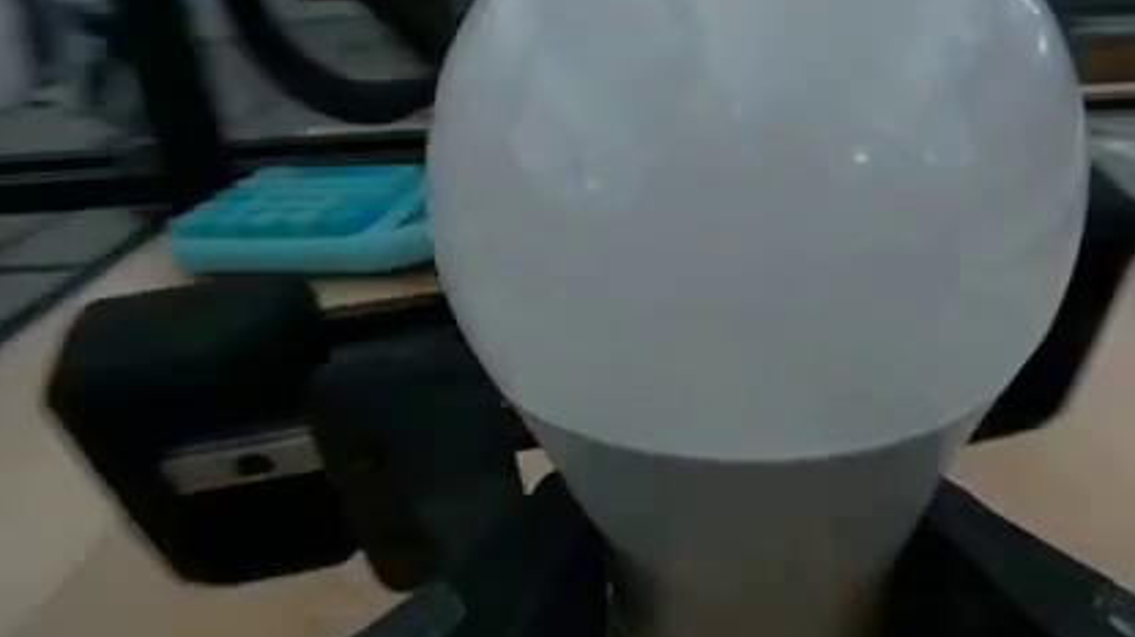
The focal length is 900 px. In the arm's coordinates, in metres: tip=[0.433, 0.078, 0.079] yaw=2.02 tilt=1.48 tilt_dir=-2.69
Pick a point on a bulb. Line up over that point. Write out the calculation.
Bulb: pixel (753, 162)
Going straight down, the gripper lands: below the picture
Offset right in the picture ≈ -0.002 m
Offset up in the picture ≈ -0.031 m (measured parallel to the ground, though from here the point appears above the landing spot)
Picture right, in the arm's axes = (cos(yaw), sin(yaw)) = (cos(2.02), sin(2.02)) = (-0.434, 0.901)
Picture up, in the arm's axes = (-sin(yaw), cos(yaw)) = (-0.901, -0.434)
Move = offset right × picture right + offset up × picture up = -0.002 × (-0.434, 0.901) + (-0.031) × (-0.901, -0.434) = (0.029, 0.012) m
Target = tip + move = (0.433, 0.078) + (0.029, 0.012) = (0.462, 0.090) m
Length of the move = √(0.029² + 0.012²) = 0.031 m
Lined up already (within 0.02 m)? 0.031 ≥ 0.02, so no
